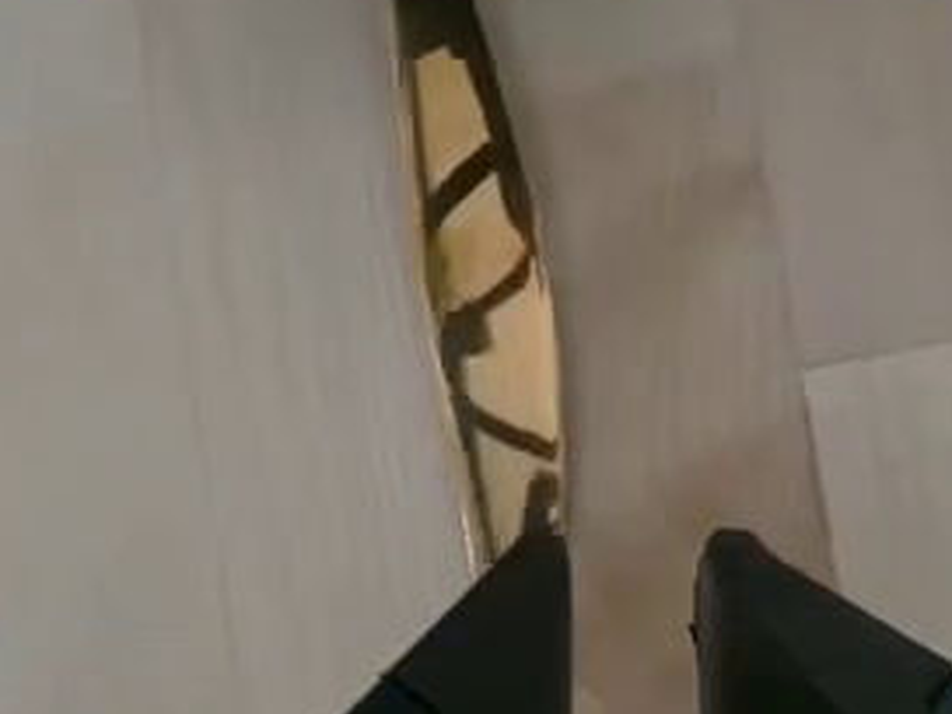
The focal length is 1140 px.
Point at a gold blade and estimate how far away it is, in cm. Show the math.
Position in the image: (491, 302)
Edges: (420, 218), (533, 199)
Apparent size = sqrt((533 - 420)^2 + (218 - 199)^2) = 115 px
Actual size ≈ 1.8 cm
Distance from the camera = focal length * actual size / apparent size = 1140 * 1.8 / 115 = 17.8 cm
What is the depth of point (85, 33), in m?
0.188
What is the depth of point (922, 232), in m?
0.157
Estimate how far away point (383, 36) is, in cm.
17.6
